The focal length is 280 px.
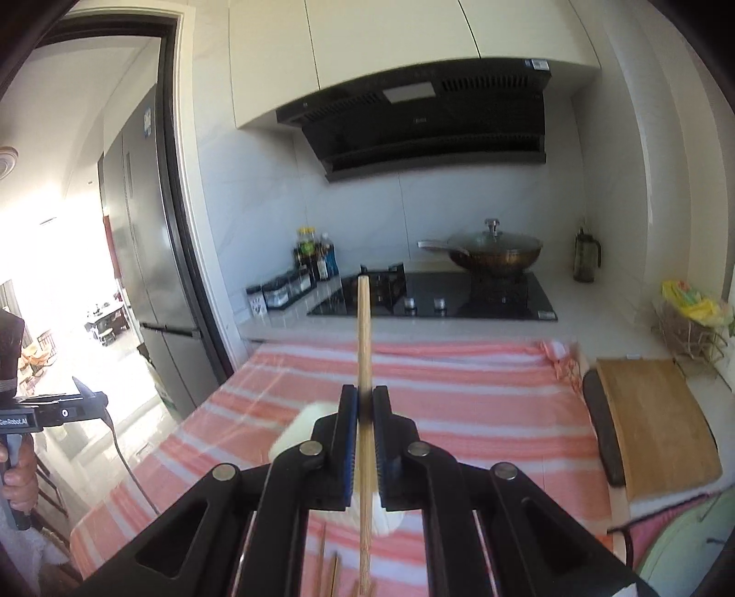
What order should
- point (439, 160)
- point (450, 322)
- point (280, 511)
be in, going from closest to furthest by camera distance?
point (280, 511) < point (450, 322) < point (439, 160)

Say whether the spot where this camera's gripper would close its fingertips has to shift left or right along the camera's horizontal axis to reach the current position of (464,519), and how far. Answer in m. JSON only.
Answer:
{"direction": "right", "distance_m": 0.022}

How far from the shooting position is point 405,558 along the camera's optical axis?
255 mm

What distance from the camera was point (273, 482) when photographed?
6.2 cm

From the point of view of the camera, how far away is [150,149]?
69.7 centimetres

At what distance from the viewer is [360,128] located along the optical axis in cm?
86.1

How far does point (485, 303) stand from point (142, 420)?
270.2cm

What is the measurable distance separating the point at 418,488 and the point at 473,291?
2.731ft

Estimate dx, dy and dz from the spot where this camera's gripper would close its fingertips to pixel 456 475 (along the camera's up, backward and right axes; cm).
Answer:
(-0.6, 6.4, 2.5)

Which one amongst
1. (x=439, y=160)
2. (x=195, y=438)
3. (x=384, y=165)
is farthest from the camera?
(x=384, y=165)

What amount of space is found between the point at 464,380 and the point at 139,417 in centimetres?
272.6

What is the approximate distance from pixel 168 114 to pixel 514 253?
3.832 feet

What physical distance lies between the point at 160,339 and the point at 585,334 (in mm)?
1728

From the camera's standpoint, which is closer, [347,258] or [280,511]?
[280,511]

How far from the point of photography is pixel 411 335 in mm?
679

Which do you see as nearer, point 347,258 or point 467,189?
point 467,189

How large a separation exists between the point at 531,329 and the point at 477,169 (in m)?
0.70

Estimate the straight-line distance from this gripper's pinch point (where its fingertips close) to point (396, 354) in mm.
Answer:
552

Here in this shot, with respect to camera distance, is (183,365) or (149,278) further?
(183,365)

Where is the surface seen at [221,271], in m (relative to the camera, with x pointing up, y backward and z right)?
(0.156, -0.856, -0.474)

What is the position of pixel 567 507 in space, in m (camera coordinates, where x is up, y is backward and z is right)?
(-0.257, -0.239, 0.278)

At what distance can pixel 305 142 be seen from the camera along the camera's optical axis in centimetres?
113.4

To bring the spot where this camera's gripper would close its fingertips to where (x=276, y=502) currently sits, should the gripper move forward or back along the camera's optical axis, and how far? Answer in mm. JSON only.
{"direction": "back", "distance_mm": 74}

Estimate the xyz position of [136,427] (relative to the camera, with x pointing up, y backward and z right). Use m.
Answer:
(-0.950, -1.716, -1.962)

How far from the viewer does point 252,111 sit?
0.77 m

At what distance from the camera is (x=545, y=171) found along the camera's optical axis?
818mm

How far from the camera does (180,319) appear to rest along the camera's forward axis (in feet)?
3.27
